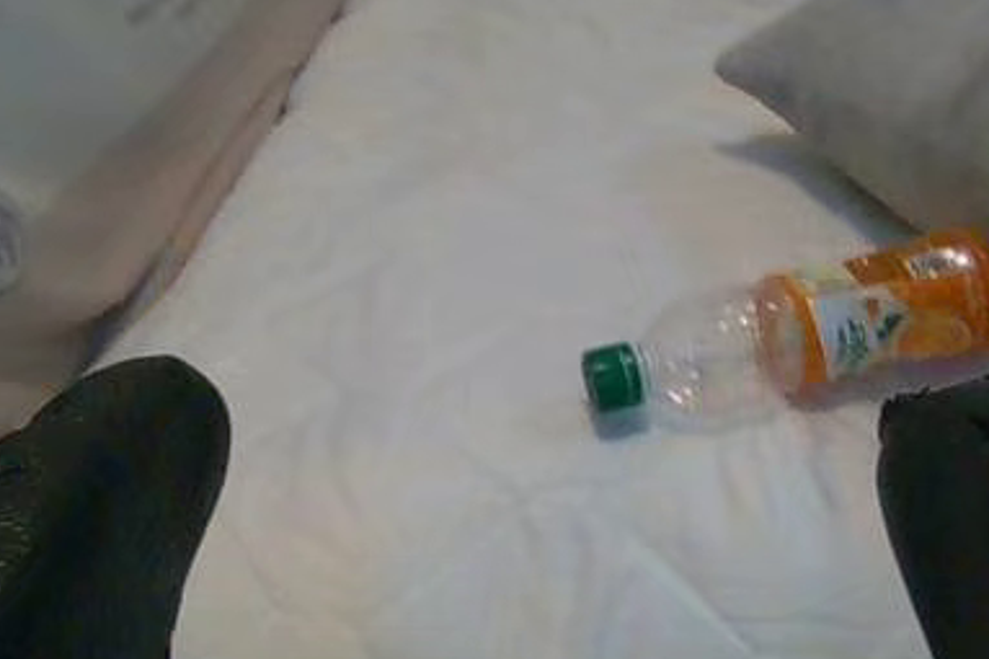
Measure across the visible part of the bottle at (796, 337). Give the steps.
Physical size ≈ 5.4 cm
Edges: (778, 272), (812, 391)
Apparent size = √((812 − 778)² + (391 − 272)²) = 124 px
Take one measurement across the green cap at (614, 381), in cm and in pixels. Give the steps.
Physical size ≈ 2.8 cm
Edges: (605, 346), (621, 409)
Apparent size = √((621 − 605)² + (409 − 346)²) = 65 px
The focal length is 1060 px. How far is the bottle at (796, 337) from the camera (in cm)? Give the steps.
Distance = focal length × physical size / apparent size = 1060 × 5.4 / 124 = 46.2 cm
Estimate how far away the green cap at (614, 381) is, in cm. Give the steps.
Distance = focal length × physical size / apparent size = 1060 × 2.8 / 65 = 45.7 cm
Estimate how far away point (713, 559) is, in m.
0.41
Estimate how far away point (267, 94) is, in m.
0.87
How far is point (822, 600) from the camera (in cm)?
39.6
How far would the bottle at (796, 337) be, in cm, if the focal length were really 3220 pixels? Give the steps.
Distance = focal length × physical size / apparent size = 3220 × 5.4 / 124 = 140.2 cm
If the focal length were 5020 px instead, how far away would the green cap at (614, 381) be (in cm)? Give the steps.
Distance = focal length × physical size / apparent size = 5020 × 2.8 / 65 = 216.2 cm
